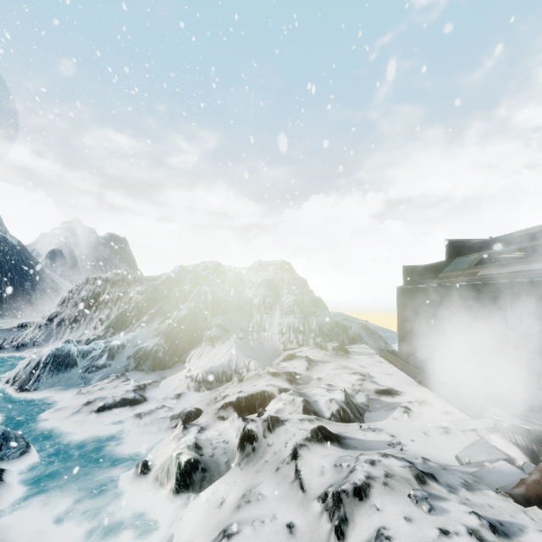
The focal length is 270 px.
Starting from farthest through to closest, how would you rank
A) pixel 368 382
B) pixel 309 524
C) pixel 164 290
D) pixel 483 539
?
pixel 164 290 > pixel 368 382 > pixel 309 524 > pixel 483 539

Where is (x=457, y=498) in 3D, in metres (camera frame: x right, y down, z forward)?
(2.21, 2.69, 3.20)

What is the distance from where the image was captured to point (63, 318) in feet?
58.3

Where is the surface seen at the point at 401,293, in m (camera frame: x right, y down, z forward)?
(5.30, 0.91, 10.97)

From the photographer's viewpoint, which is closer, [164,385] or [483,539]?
[483,539]

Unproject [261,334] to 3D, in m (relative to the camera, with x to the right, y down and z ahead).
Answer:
(-0.50, 3.29, 13.94)

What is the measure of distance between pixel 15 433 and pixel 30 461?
2.29 ft

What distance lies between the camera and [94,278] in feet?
65.8

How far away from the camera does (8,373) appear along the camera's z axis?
35.9ft

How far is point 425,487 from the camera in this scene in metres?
3.29

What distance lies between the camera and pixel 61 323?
57.7 feet

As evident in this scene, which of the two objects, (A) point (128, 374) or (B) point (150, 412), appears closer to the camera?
(B) point (150, 412)

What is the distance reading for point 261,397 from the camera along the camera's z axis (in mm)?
7020

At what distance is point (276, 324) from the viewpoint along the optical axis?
14.4 m

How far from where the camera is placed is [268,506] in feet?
12.1

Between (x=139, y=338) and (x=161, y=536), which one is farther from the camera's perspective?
(x=139, y=338)

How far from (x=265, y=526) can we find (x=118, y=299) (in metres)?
18.8

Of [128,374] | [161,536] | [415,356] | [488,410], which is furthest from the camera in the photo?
[128,374]

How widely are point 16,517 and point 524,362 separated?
937cm

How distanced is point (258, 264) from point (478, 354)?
1345 centimetres

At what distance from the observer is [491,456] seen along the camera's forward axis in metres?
4.11

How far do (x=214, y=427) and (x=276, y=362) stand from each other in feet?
18.3

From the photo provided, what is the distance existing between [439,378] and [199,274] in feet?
45.1
